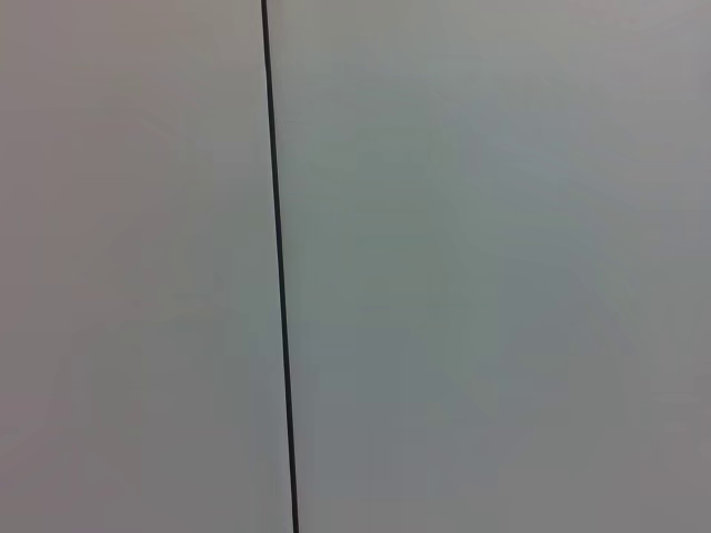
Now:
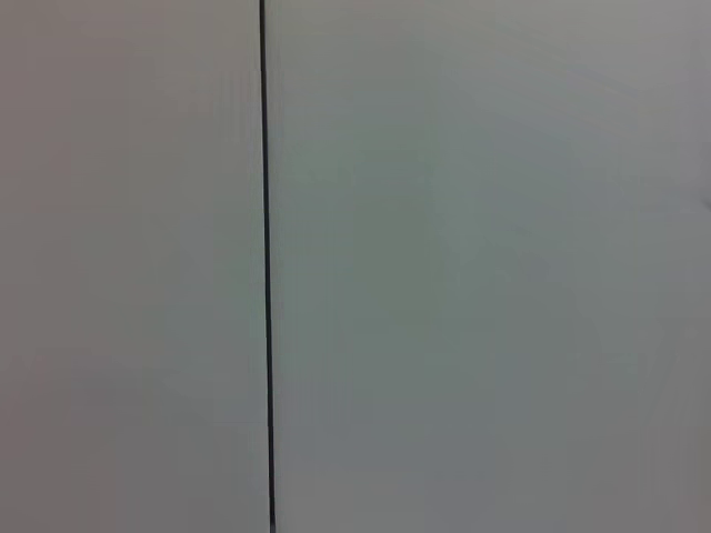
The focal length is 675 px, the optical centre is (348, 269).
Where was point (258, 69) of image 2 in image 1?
[273, 178]
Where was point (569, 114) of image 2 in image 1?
[594, 204]
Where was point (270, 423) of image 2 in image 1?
out of view
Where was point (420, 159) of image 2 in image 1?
[442, 258]
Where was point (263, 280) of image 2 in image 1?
[285, 394]
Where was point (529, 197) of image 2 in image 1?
[559, 291]
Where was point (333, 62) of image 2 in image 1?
[348, 167]
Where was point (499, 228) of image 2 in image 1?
[530, 325]
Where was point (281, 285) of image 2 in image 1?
[304, 399]
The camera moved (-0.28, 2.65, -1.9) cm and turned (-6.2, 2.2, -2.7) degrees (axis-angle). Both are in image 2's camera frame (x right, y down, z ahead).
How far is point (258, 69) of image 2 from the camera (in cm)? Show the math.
In image 1: (273, 178)
Lens distortion: small
With the camera's turn undone = (273, 178) rotated by (6.2, -2.2, 2.7) degrees = (251, 97)
Disparity in y = 97 - 69 = 28 px
Pixels from centre = 97 - 269 = -172 px
Depth = (focal length · move down - pixels from centre · move ahead) / disparity = (675 · 2.65 - (-172) · (-1.9)) / 28 = (1788.75 - 326.8) / 28 = 1461.95 / 28 = 52.2 cm
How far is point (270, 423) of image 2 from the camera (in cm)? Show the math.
In image 1: out of view, so can't triangulate
Depth by eye ≈ 51.2 cm
